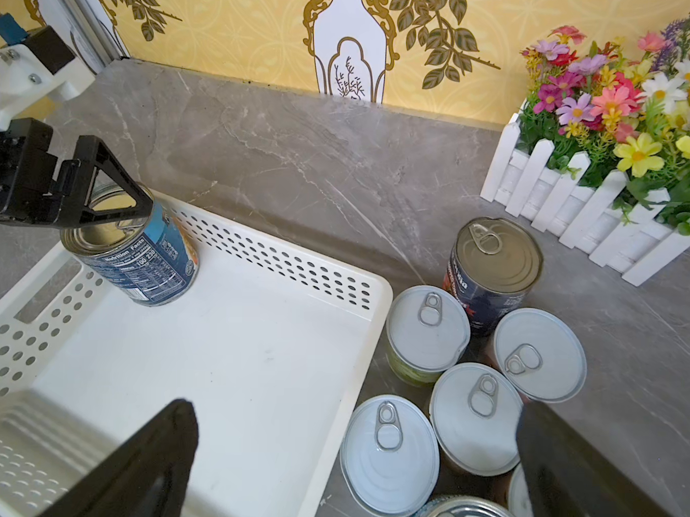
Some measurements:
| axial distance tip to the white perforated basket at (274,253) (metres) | 0.25 |
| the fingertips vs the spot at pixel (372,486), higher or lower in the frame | higher |
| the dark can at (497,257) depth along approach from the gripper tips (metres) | 0.19 |
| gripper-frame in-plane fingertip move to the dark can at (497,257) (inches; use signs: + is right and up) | (+5, -3) |
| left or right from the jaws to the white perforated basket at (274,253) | left |
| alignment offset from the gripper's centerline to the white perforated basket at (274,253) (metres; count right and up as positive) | (-0.08, -0.10) |
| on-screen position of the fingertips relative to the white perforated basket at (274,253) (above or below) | below |
